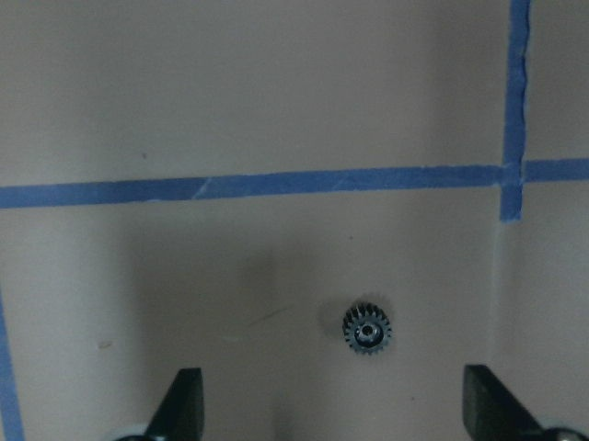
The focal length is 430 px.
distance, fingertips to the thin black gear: 0.045 m
